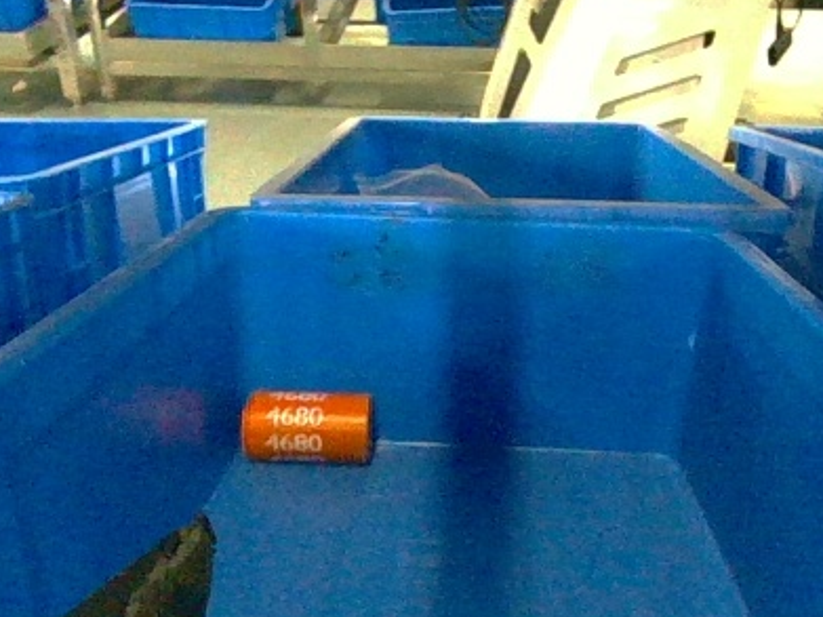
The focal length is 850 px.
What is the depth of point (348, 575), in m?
0.44
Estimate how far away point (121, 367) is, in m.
0.37
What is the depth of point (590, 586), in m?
0.43
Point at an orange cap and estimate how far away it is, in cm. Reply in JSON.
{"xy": [308, 428], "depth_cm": 52.0}
